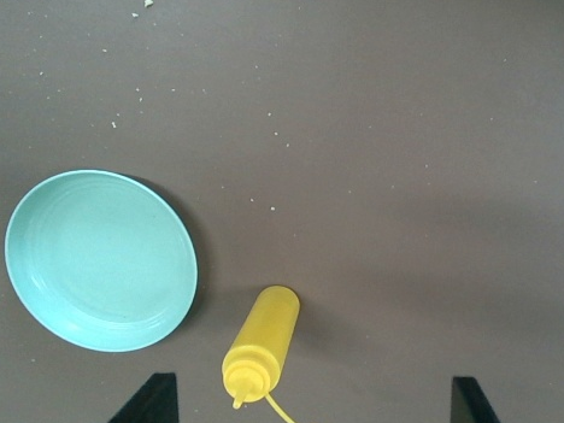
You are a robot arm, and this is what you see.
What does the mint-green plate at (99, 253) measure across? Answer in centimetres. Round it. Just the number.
20

